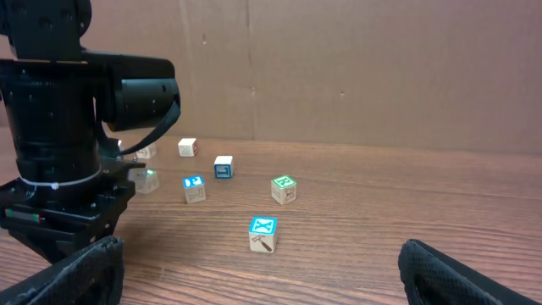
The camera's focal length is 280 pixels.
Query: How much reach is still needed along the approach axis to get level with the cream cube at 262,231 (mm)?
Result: 183mm
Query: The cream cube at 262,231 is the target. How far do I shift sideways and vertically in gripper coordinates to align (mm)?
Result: left: 8mm, down: 149mm
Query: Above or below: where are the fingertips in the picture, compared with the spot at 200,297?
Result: above
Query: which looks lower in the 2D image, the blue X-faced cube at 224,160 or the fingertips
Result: the fingertips
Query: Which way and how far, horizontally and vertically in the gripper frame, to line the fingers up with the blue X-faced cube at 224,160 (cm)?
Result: left: 8.1cm, down: 14.8cm
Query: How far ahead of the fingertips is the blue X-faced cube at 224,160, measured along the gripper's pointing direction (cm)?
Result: 36.9cm
